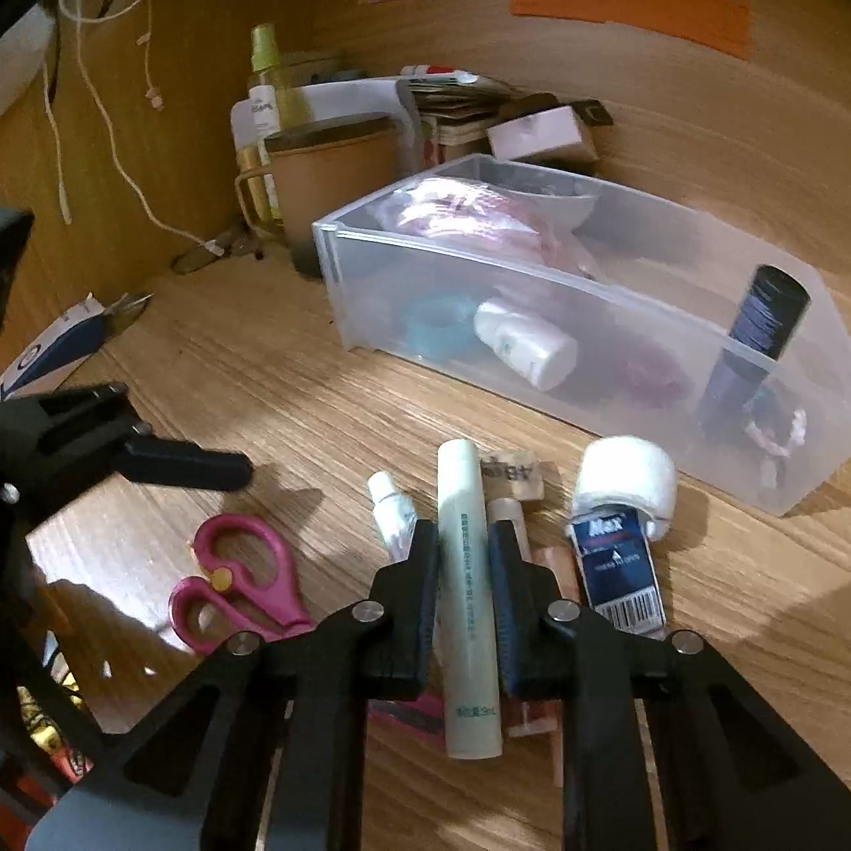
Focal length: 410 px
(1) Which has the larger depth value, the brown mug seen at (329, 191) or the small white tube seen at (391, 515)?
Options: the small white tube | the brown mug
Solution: the brown mug
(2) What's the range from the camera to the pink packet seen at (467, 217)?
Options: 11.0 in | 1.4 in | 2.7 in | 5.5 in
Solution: 5.5 in
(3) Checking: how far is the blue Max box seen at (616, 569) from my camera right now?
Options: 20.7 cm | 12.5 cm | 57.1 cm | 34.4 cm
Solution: 12.5 cm
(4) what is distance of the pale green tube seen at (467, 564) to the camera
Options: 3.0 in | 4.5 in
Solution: 4.5 in
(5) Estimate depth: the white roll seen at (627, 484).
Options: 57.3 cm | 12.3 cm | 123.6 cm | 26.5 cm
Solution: 12.3 cm
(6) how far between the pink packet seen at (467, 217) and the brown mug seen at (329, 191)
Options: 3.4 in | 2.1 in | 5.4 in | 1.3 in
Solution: 5.4 in
